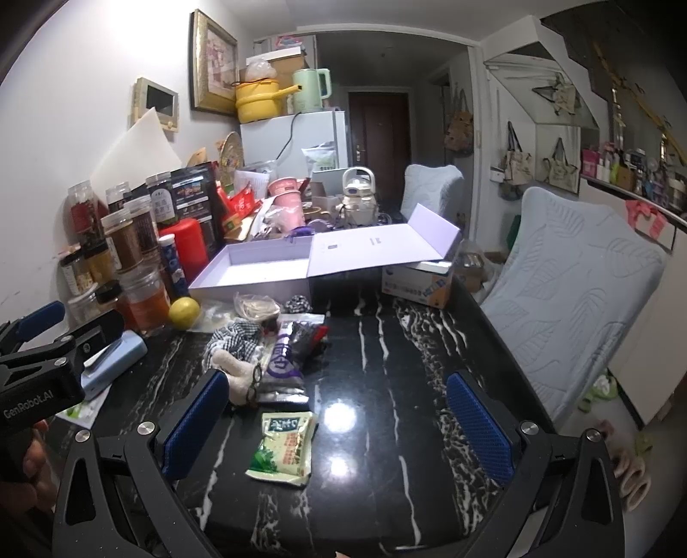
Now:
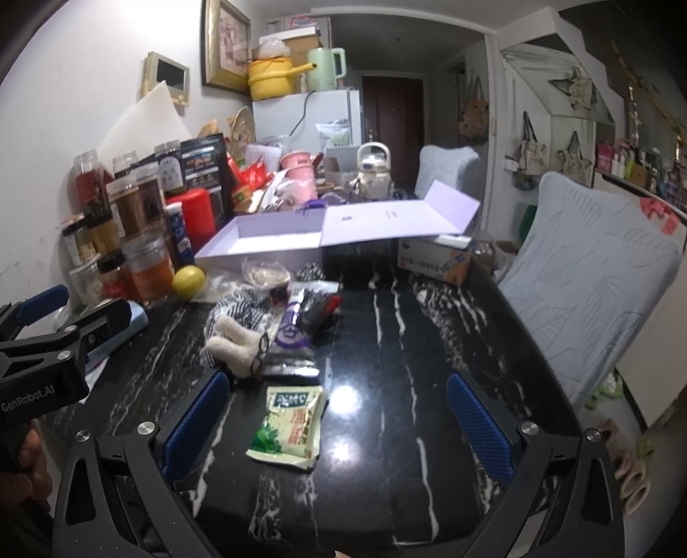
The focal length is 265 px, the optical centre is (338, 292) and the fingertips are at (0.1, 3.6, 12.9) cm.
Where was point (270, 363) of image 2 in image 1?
[264, 391]
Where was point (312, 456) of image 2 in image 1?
[305, 475]
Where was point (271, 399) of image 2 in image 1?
[266, 424]
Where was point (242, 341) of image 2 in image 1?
[237, 373]
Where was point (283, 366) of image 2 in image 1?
[275, 394]
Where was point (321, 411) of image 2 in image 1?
[312, 433]
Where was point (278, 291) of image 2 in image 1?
[269, 322]
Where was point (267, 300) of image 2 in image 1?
[259, 331]
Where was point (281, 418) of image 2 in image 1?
[276, 441]
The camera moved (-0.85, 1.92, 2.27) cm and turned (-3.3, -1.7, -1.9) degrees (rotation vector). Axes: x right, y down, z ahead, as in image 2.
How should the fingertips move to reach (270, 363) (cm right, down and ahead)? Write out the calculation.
In image 1: (264, 391)
Lens distortion: small
Corrected for the turn = (264, 391) rotated by (3.3, 1.7, 1.9) degrees = (271, 371)
Parallax in y = 371 − 363 = 8 px, too small to triangulate
Estimated depth ≈ 26.4 cm
Right of the camera ≈ -7.0 cm
Down from the camera ≈ 7.4 cm
Offset = (right, down, depth) − fingertips = (-7.0, 7.4, 26.4) − (0.1, 3.6, 12.9) = (-7.1, 3.8, 13.5) cm
Between the fingers? no
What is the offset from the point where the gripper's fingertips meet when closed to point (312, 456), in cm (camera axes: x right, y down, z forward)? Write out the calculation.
In image 1: (305, 475)
Lens distortion: too large to triangulate
Estimated depth ≈ 18.3 cm
Right of the camera ≈ -2.0 cm
Down from the camera ≈ 13.2 cm
Offset = (right, down, depth) − fingertips = (-2.0, 13.2, 18.3) − (0.1, 3.6, 12.9) = (-2.1, 9.6, 5.4) cm
Between the fingers? no
